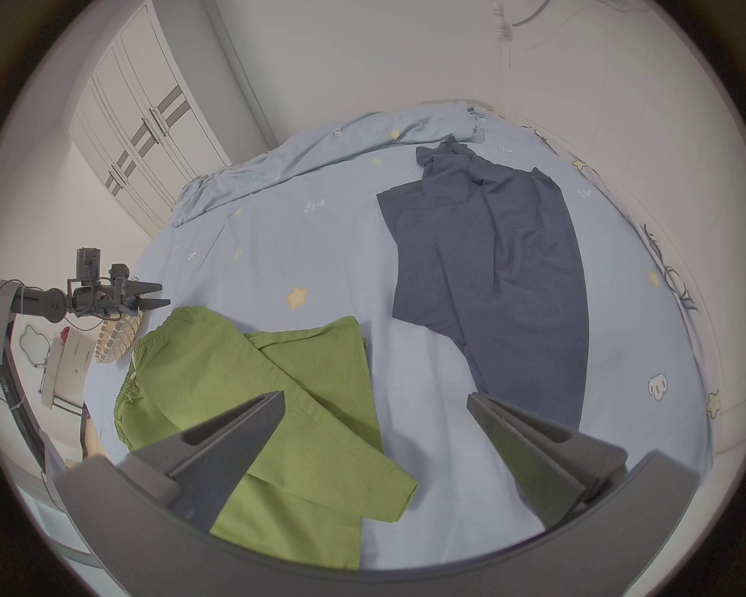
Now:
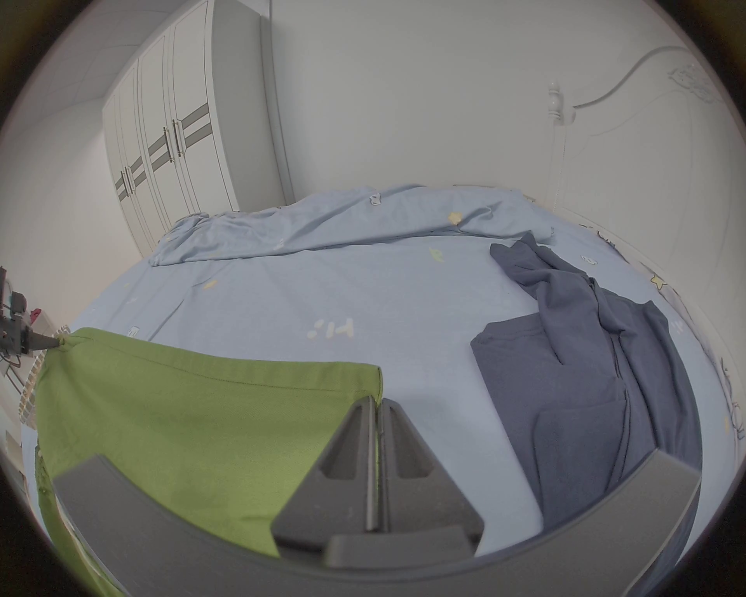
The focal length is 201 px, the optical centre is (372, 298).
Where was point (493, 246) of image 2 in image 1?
[418, 148]
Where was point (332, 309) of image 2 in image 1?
[314, 198]
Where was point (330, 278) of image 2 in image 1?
[312, 186]
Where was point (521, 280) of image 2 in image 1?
[422, 164]
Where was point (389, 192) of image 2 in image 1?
[348, 124]
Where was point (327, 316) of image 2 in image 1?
[312, 201]
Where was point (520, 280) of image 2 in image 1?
[422, 164]
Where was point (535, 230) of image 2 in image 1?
[457, 133]
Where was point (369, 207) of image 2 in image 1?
[334, 138]
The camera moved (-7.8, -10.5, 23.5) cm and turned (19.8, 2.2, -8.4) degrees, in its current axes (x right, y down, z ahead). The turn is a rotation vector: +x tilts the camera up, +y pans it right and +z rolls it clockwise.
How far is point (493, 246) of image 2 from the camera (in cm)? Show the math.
Match in image 1: (418, 148)
Lens distortion: too large to triangulate
Estimated depth: about 33.2 cm
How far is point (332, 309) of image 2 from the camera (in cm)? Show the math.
Match in image 1: (314, 198)
Lens distortion: too large to triangulate
Estimated depth: about 24.4 cm
